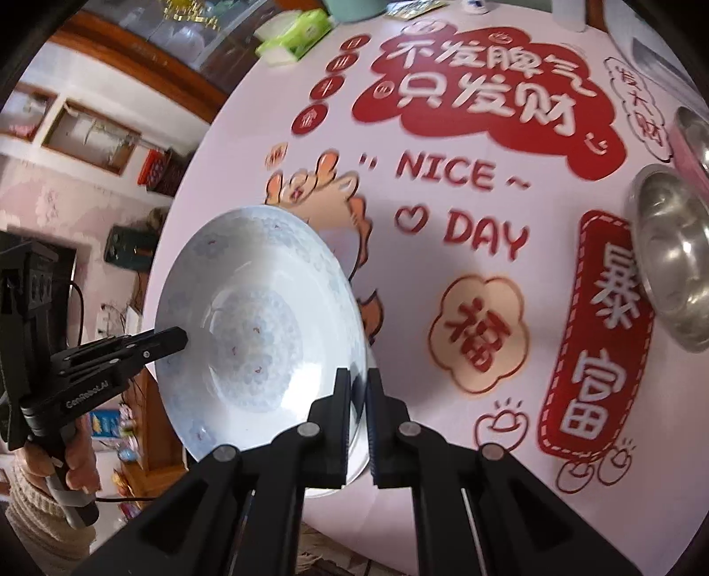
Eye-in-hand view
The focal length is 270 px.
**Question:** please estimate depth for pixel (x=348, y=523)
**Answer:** approx. 21.4 centimetres

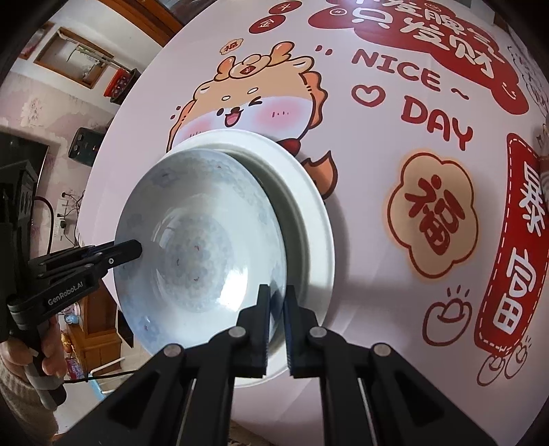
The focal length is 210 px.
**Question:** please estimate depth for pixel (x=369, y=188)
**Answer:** approx. 13.6 centimetres

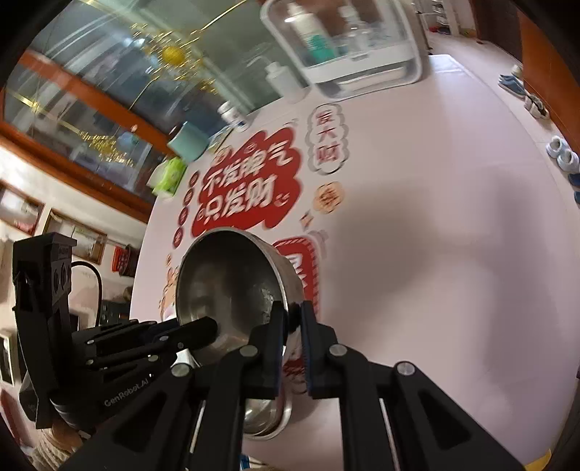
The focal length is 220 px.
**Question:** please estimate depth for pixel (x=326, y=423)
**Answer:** approx. 23.4 centimetres

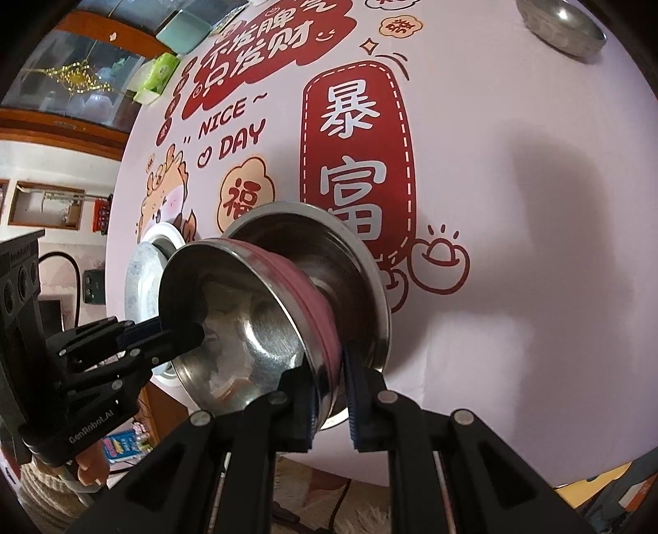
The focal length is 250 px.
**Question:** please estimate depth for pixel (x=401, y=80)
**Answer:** approx. 16.2 centimetres

